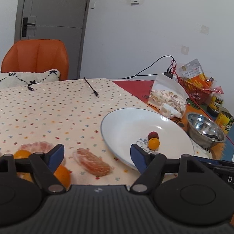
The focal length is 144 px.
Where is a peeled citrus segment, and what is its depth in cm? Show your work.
Position in the image: (91, 162)
Edge pixels: (75, 151), (107, 175)
Size in pixels = √((107 - 75)² + (175 - 151)²) = 40 px
Actual size ≈ 6.5 cm
Depth = focal length × actual size / size in pixels = 144 × 6.5 / 40 = 23.4 cm
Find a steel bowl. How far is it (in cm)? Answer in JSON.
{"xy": [205, 130], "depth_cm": 36.4}
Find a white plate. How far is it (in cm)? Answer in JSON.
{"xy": [124, 126], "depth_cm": 33.4}
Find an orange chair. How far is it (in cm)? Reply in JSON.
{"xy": [36, 57], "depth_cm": 88.1}
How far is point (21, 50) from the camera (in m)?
0.82
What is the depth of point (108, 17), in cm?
124.6
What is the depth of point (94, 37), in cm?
151.5
